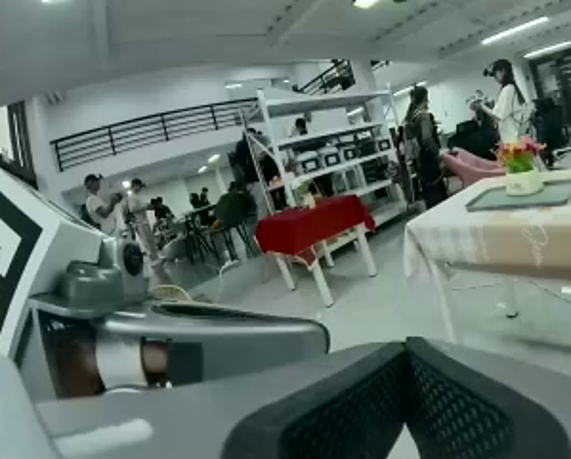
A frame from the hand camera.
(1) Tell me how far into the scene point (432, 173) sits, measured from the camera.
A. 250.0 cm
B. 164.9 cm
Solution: A.
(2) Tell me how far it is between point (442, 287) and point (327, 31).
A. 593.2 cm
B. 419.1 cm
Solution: B.
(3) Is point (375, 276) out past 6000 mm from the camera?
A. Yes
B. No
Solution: B.
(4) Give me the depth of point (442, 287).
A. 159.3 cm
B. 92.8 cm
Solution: B.
